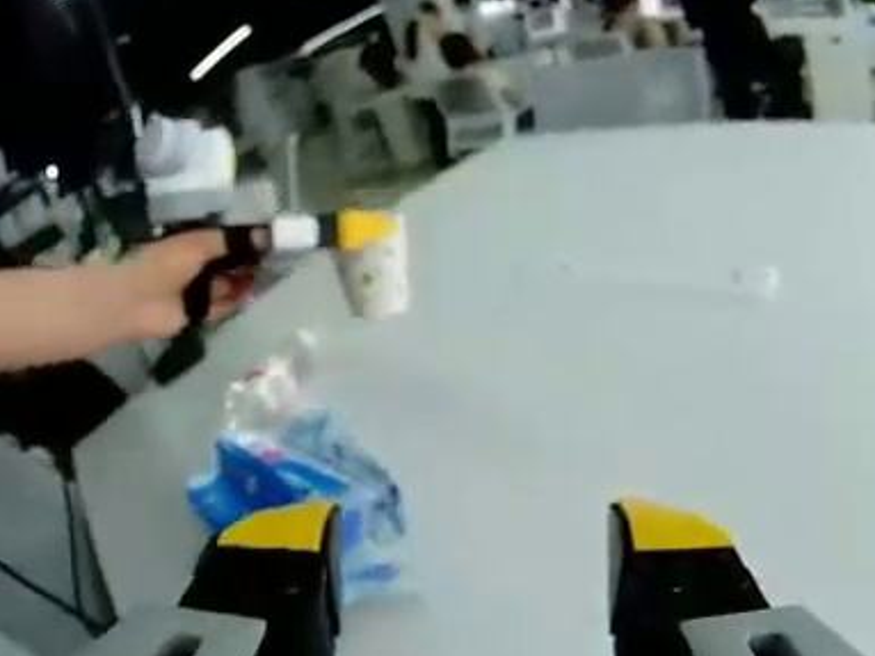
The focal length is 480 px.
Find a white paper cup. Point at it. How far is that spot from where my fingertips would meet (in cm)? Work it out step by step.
Where the fingertips would meet: at (502, 485), depth ≈ 12.8 cm
White paper cup: at (373, 273), depth ≈ 37.9 cm
Ahead = object depth - fingertip depth = 37.9 - 12.8 = 25.1 cm
Right of the fingertips ≈ -8.2 cm
Down from the fingertips ≈ -6.7 cm
Distance = √(ahead² + right² + down²) = √(25.1² + (-8.2)² + (-6.7)²) = 27.2 cm
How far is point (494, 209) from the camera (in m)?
0.783
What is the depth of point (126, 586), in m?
0.296
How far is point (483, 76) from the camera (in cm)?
278.4
